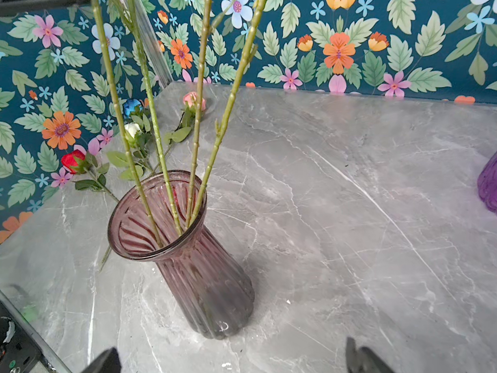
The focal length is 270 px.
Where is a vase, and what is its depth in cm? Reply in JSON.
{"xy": [209, 283], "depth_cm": 30.1}
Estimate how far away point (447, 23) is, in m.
0.468
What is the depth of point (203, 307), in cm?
31.6
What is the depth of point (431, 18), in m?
0.474
